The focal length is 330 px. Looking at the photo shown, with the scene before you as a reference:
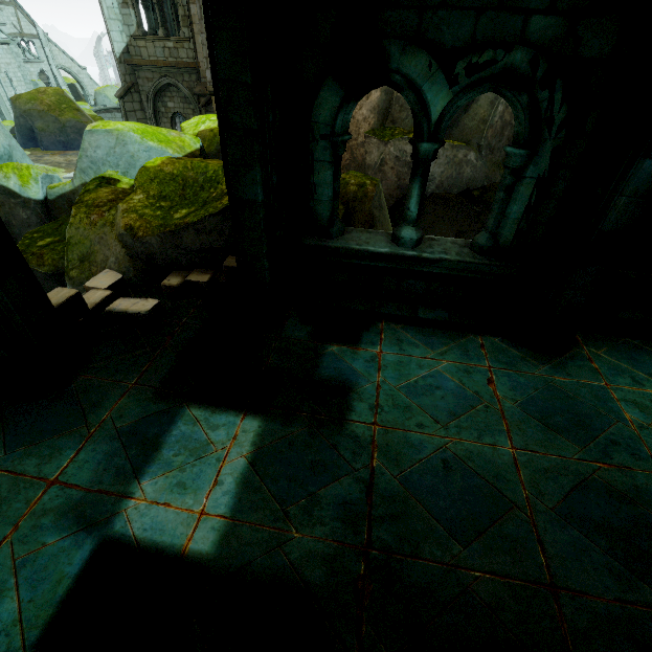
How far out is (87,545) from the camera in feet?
8.00

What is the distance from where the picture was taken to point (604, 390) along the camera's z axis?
384 centimetres

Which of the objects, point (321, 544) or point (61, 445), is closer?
point (321, 544)

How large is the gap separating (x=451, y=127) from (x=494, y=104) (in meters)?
1.09

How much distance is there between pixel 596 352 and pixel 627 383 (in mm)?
535

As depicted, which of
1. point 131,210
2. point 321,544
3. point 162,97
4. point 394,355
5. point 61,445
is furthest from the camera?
point 162,97

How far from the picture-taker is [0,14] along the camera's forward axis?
32.9 m

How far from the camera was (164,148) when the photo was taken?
6673 millimetres

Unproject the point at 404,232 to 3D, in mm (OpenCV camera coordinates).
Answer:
(995, -1175, 4253)

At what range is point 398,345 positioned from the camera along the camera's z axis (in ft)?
14.1

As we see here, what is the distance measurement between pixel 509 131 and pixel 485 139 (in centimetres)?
85

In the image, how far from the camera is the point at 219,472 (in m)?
2.91

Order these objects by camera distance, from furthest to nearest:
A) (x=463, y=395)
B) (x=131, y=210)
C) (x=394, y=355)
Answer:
(x=131, y=210) > (x=394, y=355) > (x=463, y=395)

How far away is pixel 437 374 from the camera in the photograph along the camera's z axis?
3.94 m

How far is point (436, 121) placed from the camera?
137 inches

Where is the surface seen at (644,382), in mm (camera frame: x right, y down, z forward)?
(3755, 670, 3961)

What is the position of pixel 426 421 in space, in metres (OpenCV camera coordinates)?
(1.03, 0.97, 3.41)

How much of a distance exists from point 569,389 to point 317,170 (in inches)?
152

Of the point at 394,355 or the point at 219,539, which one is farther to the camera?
the point at 394,355

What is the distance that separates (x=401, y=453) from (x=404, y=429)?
273 mm

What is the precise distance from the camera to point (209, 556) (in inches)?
95.2

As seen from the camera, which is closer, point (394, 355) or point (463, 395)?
point (463, 395)

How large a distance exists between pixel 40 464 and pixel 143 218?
11.9ft
